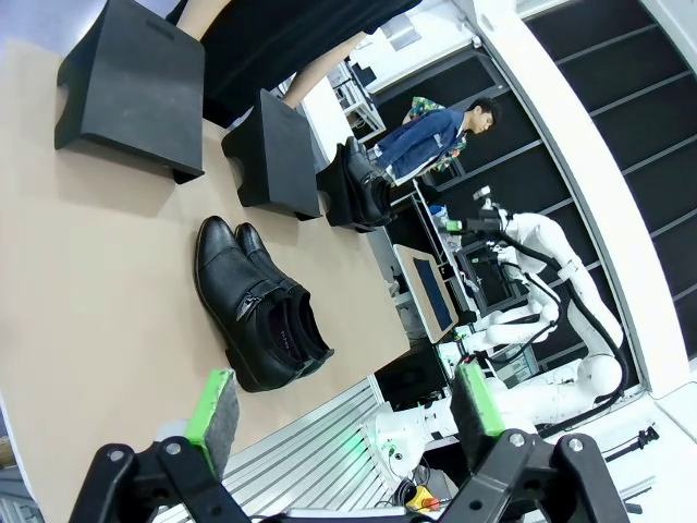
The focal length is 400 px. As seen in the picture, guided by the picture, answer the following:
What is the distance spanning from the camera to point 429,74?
4.946 meters

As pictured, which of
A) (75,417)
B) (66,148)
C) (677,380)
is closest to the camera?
(75,417)

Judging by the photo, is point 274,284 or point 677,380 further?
point 677,380

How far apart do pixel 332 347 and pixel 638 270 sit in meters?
4.430

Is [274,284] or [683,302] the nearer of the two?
[274,284]

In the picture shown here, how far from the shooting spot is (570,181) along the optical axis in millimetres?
4242

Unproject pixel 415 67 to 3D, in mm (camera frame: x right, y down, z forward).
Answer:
(916, -2716, 4833)

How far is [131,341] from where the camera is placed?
1.284 feet

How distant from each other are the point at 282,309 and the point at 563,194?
4.844 metres

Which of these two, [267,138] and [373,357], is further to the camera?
[373,357]

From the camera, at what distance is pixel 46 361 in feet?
0.938

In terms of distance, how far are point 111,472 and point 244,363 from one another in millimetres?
442

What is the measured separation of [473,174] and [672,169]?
263.9 centimetres

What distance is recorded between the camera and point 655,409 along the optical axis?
10.506 ft

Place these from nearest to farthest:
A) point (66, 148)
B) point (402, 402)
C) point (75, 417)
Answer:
point (75, 417), point (66, 148), point (402, 402)

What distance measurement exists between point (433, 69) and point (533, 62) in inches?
54.40

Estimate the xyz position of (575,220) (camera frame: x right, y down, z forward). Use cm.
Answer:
(282.0, -58.1, 431.5)

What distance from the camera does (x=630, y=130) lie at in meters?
3.661

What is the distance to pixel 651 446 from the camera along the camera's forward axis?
103.98 inches

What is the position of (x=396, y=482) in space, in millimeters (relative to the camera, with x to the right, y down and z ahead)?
(144, 630, 1038)

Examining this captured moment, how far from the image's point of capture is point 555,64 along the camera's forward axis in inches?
159.64

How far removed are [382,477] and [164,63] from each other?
3.620ft

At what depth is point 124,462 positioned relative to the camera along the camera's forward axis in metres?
0.085
